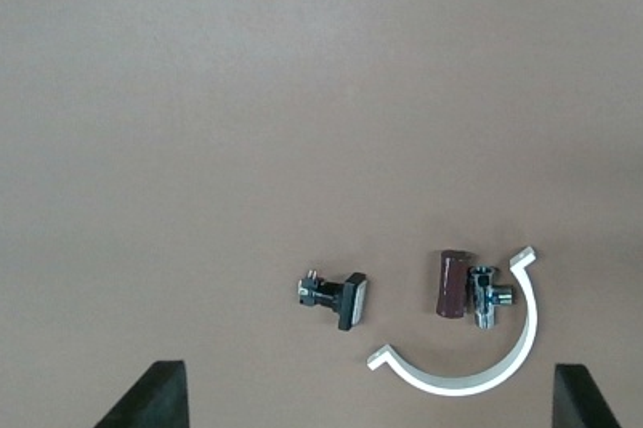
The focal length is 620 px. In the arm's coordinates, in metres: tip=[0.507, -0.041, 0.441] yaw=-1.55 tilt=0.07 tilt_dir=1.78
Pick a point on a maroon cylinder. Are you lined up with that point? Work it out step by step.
Maroon cylinder: pixel (456, 262)
Going straight down, the gripper lands at: (429, 181)
Offset right in the picture ≈ 0.025 m
Offset up in the picture ≈ -0.075 m
Picture right, in the arm's axes = (cos(yaw), sin(yaw)) = (cos(-1.55), sin(-1.55)) = (0.021, -1.000)
Picture up, in the arm's axes = (-sin(yaw), cos(yaw)) = (1.000, 0.021)
Move = offset right × picture right + offset up × picture up = 0.025 × (0.021, -1.000) + (-0.075) × (1.000, 0.021) = (-0.074, -0.027) m
New position = tip + move = (0.507, -0.041) + (-0.074, -0.027) = (0.433, -0.068) m
Length of the move = √((-0.074)² + (-0.027)²) = 0.079 m
Lined up (within 0.02 m)? 0.079 ≥ 0.02, so no
